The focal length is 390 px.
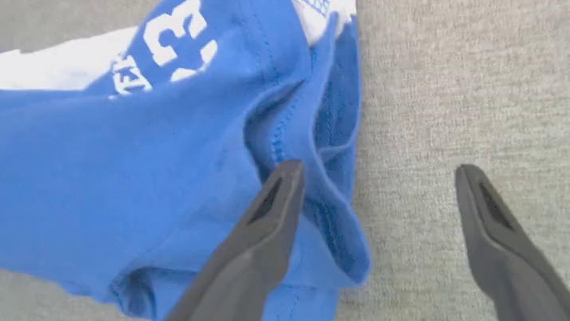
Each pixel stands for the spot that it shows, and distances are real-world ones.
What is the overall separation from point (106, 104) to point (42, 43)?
0.110 metres

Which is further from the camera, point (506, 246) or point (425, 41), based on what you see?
point (425, 41)

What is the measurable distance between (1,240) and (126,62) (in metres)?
0.099

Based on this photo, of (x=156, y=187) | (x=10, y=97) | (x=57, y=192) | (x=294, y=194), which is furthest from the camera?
(x=10, y=97)

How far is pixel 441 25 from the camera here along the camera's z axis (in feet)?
0.421

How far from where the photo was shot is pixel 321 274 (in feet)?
0.405

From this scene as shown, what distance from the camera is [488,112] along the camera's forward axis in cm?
11.8

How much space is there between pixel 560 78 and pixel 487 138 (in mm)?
29

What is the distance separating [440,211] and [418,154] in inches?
0.80

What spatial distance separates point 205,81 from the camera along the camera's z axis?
0.149m

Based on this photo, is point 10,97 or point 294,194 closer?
point 294,194

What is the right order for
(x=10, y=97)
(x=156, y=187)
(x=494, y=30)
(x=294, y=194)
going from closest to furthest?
1. (x=294, y=194)
2. (x=494, y=30)
3. (x=156, y=187)
4. (x=10, y=97)

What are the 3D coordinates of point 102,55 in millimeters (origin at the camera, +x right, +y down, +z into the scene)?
(-81, -48, 193)

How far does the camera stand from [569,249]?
10.3cm

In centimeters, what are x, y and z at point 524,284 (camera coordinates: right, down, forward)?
(4.3, 2.3, 6.6)

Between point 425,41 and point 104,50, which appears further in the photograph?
point 104,50

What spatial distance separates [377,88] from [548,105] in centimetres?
5.7

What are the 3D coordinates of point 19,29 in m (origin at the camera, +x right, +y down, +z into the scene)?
(-0.155, -0.078, 0.260)

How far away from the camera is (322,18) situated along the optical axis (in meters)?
0.135

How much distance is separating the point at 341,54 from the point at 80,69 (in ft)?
0.419

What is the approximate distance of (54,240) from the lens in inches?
7.32

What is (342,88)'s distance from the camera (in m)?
0.133

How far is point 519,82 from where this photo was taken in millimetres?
114
